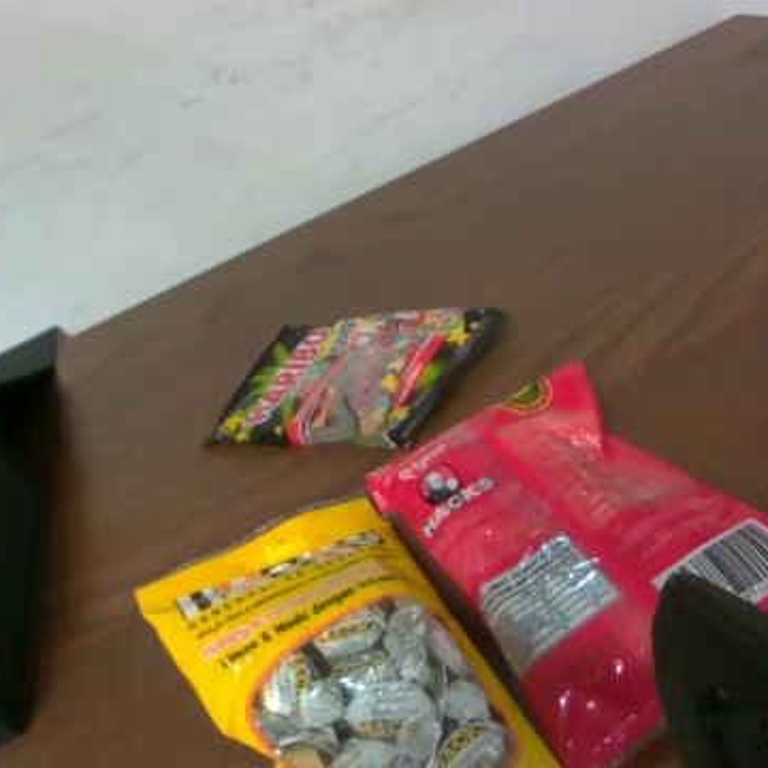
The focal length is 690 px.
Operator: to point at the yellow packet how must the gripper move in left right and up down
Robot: 0.007 m right, then 0.111 m down
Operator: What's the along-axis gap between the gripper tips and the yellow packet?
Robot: 0.100 m
